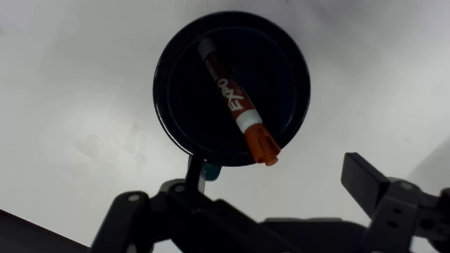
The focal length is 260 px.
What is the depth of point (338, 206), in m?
0.32
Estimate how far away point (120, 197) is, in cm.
10.9
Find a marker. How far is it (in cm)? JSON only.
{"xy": [263, 146], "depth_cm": 16.8}
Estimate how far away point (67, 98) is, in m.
0.25
